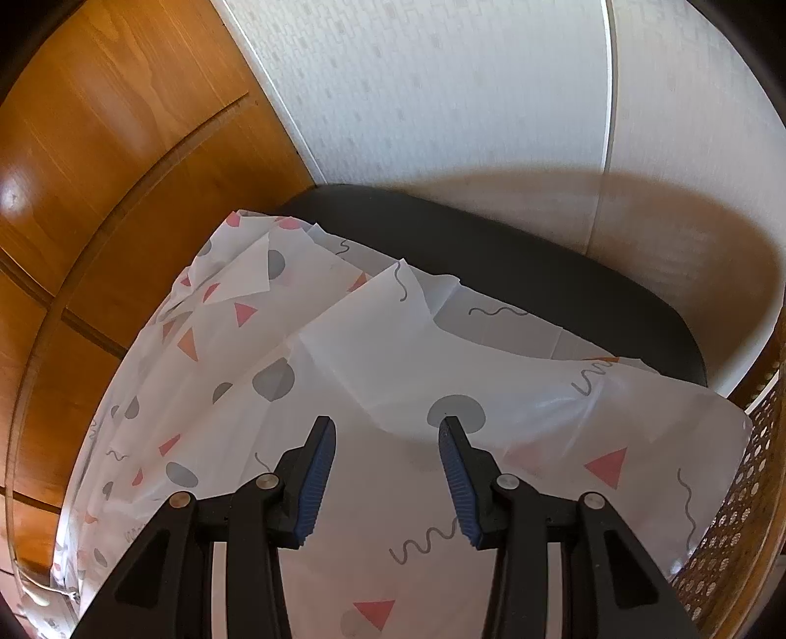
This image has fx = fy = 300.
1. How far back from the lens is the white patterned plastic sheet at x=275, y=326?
26.5 centimeters
